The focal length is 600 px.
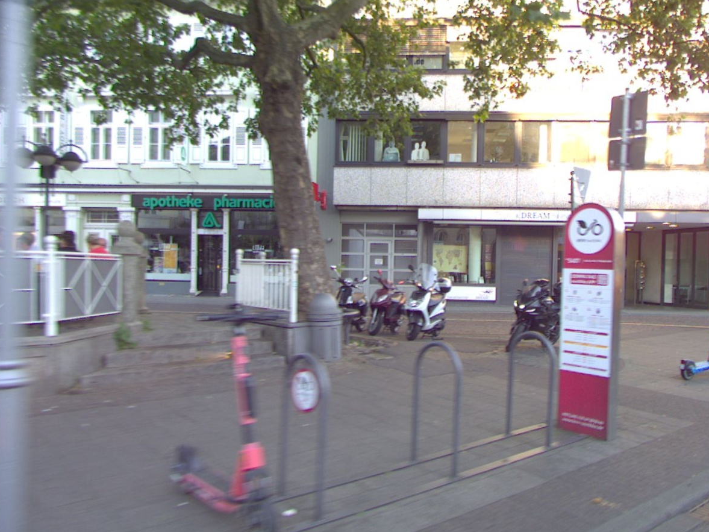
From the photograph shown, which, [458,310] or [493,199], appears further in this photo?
[493,199]

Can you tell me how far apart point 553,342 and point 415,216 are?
17.8 m

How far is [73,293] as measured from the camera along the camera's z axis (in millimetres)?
6514

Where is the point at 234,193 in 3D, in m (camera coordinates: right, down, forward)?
(-4.59, -2.66, 22.94)

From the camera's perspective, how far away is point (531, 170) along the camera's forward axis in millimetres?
21498

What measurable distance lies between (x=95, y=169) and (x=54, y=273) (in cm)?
1913

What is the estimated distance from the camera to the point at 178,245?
93.2 feet

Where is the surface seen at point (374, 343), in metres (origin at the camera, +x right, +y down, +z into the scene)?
(0.35, 1.30, 10.36)

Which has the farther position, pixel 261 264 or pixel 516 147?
pixel 516 147

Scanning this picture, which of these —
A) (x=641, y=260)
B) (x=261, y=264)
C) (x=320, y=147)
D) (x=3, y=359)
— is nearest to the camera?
(x=3, y=359)

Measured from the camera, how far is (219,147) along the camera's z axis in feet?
89.6

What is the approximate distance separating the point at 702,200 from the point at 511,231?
662cm

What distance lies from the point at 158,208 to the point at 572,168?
1655 centimetres

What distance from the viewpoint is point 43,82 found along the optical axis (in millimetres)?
2073

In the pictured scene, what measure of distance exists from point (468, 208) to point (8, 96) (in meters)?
19.8

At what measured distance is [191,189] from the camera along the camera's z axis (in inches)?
904

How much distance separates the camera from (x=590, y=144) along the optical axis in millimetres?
26514

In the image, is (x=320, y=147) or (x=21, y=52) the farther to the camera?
(x=320, y=147)

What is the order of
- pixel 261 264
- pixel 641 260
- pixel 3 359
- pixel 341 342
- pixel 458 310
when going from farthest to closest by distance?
pixel 641 260 → pixel 458 310 → pixel 261 264 → pixel 341 342 → pixel 3 359

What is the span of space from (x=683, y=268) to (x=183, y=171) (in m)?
20.0

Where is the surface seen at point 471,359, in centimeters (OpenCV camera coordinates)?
(175, 134, 885)

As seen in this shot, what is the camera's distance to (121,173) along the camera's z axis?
23.5 meters

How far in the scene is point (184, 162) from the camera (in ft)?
74.8
